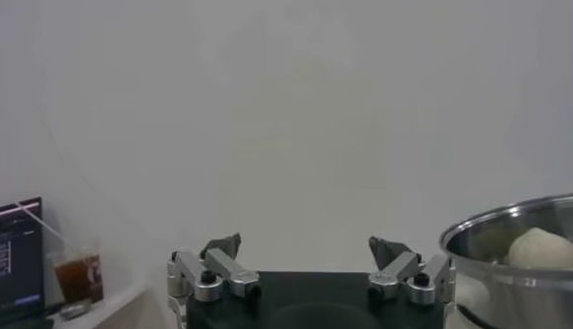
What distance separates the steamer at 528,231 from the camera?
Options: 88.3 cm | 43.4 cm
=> 43.4 cm
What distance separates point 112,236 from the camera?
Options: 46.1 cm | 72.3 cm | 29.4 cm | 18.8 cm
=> 72.3 cm
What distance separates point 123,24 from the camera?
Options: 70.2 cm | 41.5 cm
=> 70.2 cm
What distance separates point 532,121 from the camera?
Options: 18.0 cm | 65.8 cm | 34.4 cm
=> 65.8 cm
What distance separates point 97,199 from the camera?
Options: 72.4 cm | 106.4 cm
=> 72.4 cm
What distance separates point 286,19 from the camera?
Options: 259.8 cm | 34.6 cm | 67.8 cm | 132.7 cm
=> 67.8 cm
